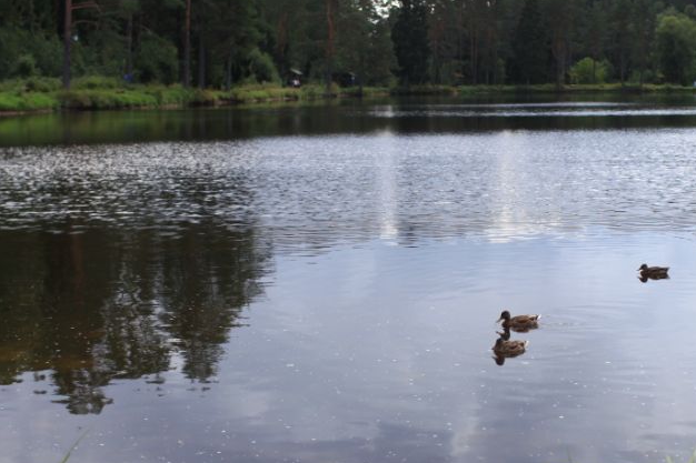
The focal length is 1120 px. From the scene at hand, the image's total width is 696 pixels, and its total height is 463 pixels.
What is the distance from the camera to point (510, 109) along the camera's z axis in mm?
76916

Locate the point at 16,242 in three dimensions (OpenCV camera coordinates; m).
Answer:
(-4.87, 0.16, 17.01)

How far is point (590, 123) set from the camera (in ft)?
174

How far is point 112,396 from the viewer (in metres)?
8.87

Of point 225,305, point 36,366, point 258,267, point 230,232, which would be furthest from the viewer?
point 230,232

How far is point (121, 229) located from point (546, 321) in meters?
9.15

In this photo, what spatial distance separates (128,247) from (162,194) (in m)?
6.69

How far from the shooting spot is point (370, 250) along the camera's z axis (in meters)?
15.9

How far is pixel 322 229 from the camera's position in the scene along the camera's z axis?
18179mm

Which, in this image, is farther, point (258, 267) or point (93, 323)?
point (258, 267)

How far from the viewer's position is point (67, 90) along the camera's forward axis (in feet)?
204

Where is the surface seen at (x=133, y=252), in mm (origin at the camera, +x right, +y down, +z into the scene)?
(-2970, 292, 15957)

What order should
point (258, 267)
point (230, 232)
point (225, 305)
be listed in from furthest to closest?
1. point (230, 232)
2. point (258, 267)
3. point (225, 305)

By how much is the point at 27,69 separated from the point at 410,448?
6203cm

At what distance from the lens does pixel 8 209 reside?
821 inches

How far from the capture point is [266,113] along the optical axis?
2490 inches

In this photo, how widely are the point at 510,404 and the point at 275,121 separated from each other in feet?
153

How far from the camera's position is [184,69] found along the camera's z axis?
77365mm

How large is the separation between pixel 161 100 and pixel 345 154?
35547 mm

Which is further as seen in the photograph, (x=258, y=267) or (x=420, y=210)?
(x=420, y=210)

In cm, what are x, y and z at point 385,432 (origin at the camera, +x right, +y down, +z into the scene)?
(26, 138, 772)

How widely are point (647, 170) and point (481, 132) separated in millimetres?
18851

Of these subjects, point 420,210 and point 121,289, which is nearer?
point 121,289
